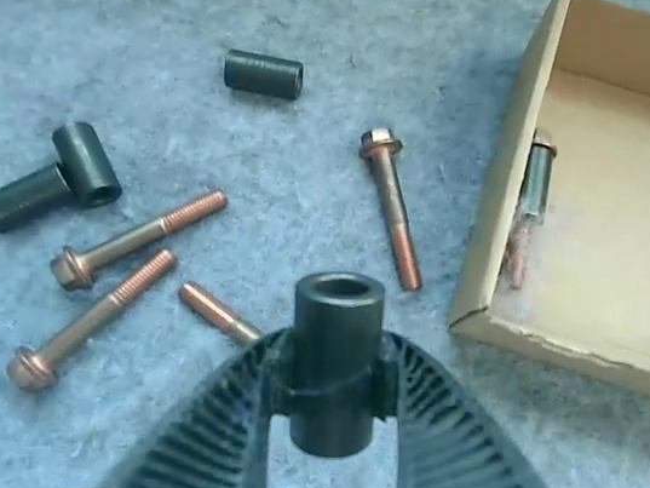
[request] How far apart are the spot at pixel (258, 75) and the bolt @ (519, 250) in real space, point to point?
[reply] 14.2 centimetres
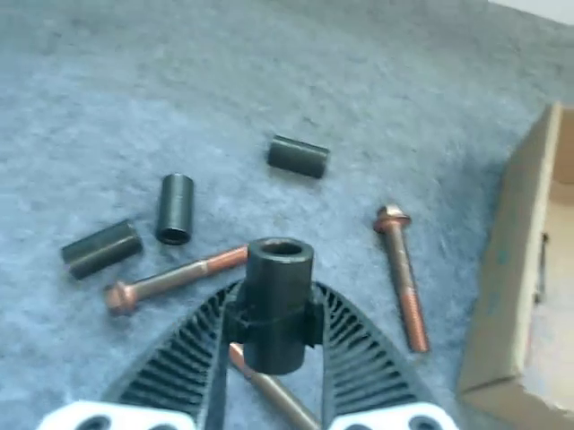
[request] How far apart are the spot at pixel (142, 164) and the black sleeve @ (279, 269) in real space, point to point?
[reply] 16.2 centimetres
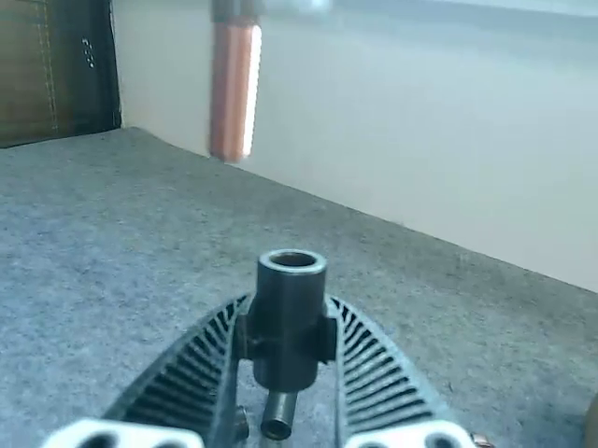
[request] How far apart are the sleeve @ (291, 284) and the spot at pixel (177, 67) in real space, point to point?
[reply] 61.7 centimetres
